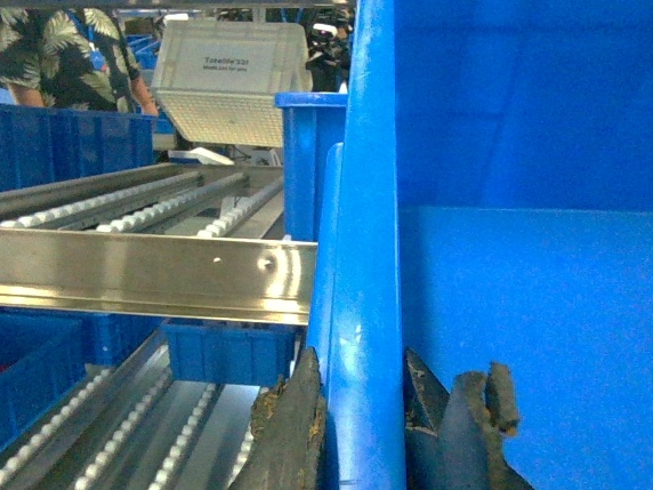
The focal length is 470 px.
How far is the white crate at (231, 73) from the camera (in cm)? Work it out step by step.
Actual span: about 30.0 cm
Edge pixels: (229, 143), (233, 23)
Span in pixels = sqrt((233 - 229)^2 + (143 - 23)^2) = 120 px
Depth = focal length * actual span / span in pixels = 470 * 30.0 / 120 = 117.5 cm
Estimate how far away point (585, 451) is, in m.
0.241
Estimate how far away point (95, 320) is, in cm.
127.0
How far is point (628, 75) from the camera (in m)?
0.232
